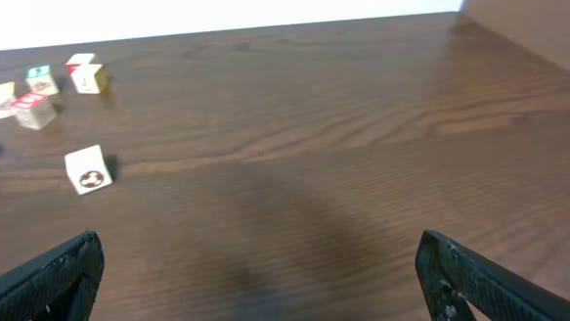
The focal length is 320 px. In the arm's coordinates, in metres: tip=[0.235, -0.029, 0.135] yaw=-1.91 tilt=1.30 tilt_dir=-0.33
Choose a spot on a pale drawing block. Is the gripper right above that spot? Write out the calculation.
Pale drawing block: pixel (86, 169)
Spot straight below the gripper: below the image
Error right in the image: about -0.159 m
Error up in the image: about 0.154 m
Image right, in the arm's axes = (cos(yaw), sin(yaw)) = (cos(-1.91), sin(-1.91)) = (-0.333, -0.943)
Image up, in the arm's axes = (-sin(yaw), cos(yaw)) = (0.943, -0.333)
Move = error right * image right + error up * image up = -0.159 * (-0.333, -0.943) + 0.154 * (0.943, -0.333) = (0.198, 0.099) m
Target = tip + move = (0.235, -0.029) + (0.198, 0.099) = (0.433, 0.070) m
Length of the move = sqrt(0.198^2 + 0.099^2) = 0.221 m
Lined up (within 0.02 m)? 0.221 >= 0.02, so no
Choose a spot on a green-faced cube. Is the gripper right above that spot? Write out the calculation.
Green-faced cube: pixel (40, 81)
Spot straight below the gripper: below the image
Error right in the image: about -0.286 m
Error up in the image: about 0.314 m
Image right, in the arm's axes = (cos(yaw), sin(yaw)) = (cos(-1.91), sin(-1.91)) = (-0.333, -0.943)
Image up, in the arm's axes = (-sin(yaw), cos(yaw)) = (0.943, -0.333)
Move = error right * image right + error up * image up = -0.286 * (-0.333, -0.943) + 0.314 * (0.943, -0.333) = (0.391, 0.165) m
Target = tip + move = (0.235, -0.029) + (0.391, 0.165) = (0.626, 0.136) m
Length of the move = sqrt(0.391^2 + 0.165^2) = 0.424 m
Lined up (within 0.02 m)? 0.424 >= 0.02, so no
